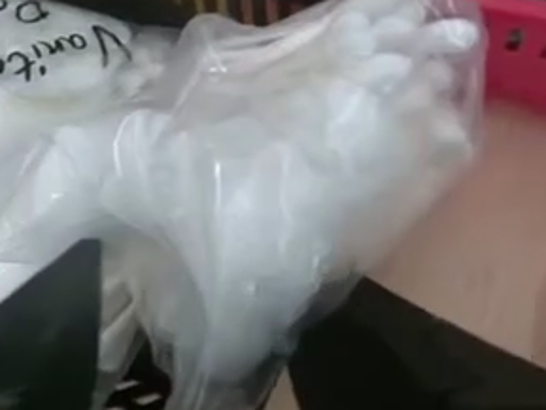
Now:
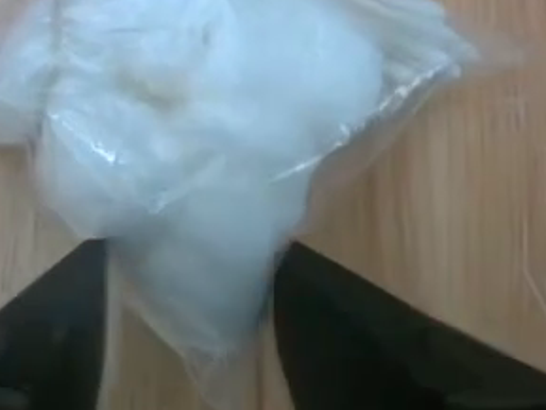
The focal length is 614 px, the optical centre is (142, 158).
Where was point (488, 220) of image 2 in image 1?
out of view
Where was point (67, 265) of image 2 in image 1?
on the gripper
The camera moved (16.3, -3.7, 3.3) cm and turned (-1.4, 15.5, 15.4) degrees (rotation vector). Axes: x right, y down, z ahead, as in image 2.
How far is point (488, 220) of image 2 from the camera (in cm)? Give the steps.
Match in image 1: out of view, so can't triangulate
Estimated depth ≈ 11.6 cm
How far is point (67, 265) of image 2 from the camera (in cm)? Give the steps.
Match in image 1: it moves with the camera, so can't triangulate
Estimated depth ≈ 9.2 cm
